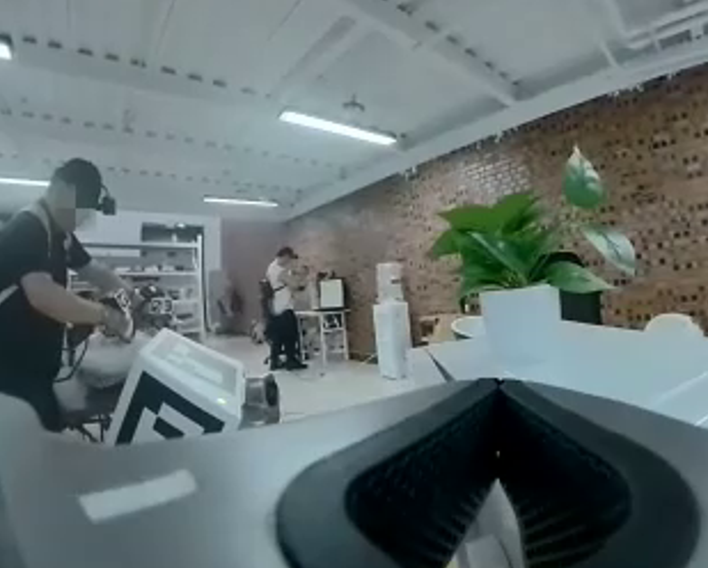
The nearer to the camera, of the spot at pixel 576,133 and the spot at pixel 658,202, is the spot at pixel 658,202.
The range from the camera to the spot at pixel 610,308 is 2.2 m.
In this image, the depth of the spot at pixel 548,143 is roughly 2.5 m.
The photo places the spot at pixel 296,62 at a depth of 2.7 m.
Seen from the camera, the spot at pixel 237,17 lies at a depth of 2.2 m.
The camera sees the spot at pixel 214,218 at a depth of 5.5 m.
